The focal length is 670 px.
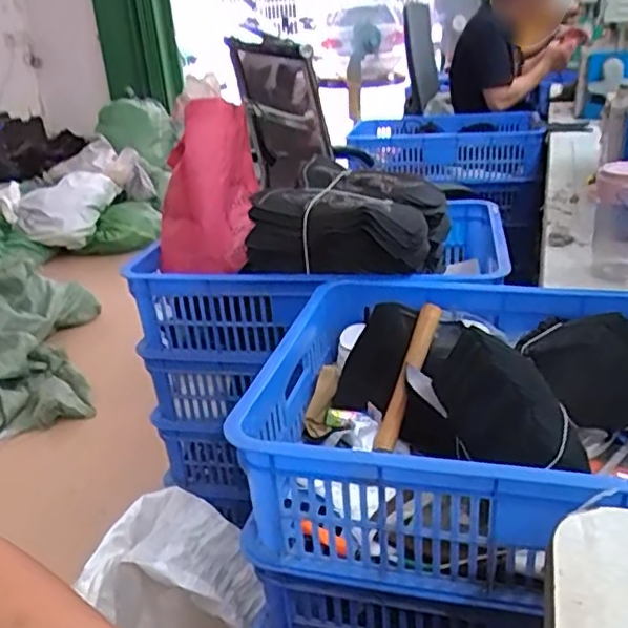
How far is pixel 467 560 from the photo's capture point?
2.011 ft

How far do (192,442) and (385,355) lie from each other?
0.41 metres

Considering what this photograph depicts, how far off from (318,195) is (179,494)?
0.50m

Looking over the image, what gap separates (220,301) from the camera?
102.0 centimetres

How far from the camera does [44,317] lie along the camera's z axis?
93.06 inches

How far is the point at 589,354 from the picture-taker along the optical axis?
0.75m

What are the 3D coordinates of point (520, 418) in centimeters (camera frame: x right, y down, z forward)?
(19.6, 9.9, 63.4)

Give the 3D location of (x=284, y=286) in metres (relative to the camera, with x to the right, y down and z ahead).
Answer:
(-0.044, -0.041, 0.991)

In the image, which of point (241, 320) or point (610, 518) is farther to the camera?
point (241, 320)

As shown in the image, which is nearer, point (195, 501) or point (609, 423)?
point (609, 423)

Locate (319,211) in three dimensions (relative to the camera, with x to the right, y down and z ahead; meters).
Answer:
(0.008, -0.145, 0.944)

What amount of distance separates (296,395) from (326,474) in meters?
0.26

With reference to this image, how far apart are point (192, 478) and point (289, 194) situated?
0.55m

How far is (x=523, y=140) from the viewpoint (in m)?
2.01

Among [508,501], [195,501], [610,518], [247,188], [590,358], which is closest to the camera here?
[610,518]

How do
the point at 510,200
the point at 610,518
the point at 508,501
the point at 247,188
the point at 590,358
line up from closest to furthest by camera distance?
the point at 610,518, the point at 508,501, the point at 590,358, the point at 247,188, the point at 510,200

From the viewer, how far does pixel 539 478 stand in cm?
54.0

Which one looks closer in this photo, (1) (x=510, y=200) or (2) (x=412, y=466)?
(2) (x=412, y=466)

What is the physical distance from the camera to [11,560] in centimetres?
36.2

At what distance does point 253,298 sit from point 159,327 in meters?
0.17

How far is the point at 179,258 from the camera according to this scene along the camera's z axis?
109.9 cm

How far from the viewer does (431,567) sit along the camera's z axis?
0.62m

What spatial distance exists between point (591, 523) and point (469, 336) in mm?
238
